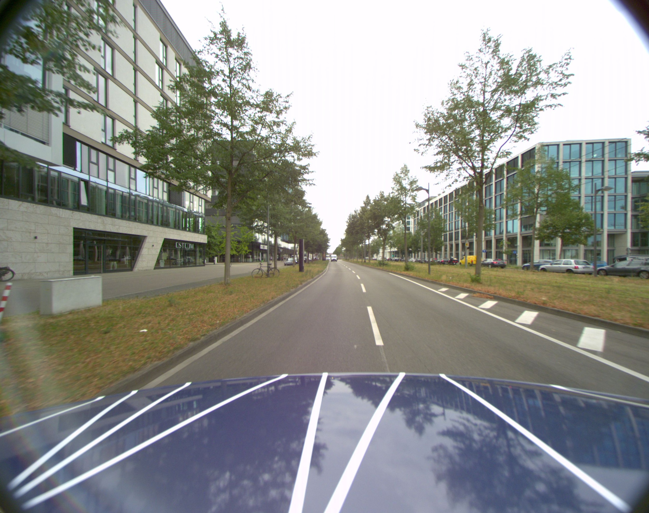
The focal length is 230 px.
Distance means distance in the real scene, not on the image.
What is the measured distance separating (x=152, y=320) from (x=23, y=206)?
53.7 feet

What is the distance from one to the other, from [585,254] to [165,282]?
7093cm

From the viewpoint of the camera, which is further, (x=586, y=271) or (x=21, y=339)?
(x=586, y=271)

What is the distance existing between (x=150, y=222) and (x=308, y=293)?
22020 mm

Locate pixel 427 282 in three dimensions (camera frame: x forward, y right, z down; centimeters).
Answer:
(1295, 577, 131)

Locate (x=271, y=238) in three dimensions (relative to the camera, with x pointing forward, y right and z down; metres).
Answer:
(17.47, -4.14, -1.61)

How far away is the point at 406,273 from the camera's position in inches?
676

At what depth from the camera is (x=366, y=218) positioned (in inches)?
1250

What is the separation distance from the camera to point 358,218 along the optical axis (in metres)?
39.3

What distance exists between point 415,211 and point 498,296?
14461 mm

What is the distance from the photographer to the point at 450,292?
32.0 ft

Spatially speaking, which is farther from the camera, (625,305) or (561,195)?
(561,195)

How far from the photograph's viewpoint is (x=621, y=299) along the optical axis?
24.4ft

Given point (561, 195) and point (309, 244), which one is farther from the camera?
point (309, 244)

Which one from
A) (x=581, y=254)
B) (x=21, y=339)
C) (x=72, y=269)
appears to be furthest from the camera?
(x=581, y=254)

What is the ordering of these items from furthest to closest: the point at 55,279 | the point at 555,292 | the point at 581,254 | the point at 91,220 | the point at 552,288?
1. the point at 581,254
2. the point at 91,220
3. the point at 55,279
4. the point at 552,288
5. the point at 555,292

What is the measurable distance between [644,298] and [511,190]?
15906mm

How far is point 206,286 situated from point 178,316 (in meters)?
6.26

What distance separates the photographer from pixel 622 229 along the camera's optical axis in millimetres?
44146

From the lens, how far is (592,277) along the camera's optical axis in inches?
610

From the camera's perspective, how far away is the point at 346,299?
8839mm

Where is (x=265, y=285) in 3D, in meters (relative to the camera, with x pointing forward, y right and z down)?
(11.98, -3.15, 1.37)

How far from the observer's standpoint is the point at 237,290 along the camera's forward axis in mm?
10429
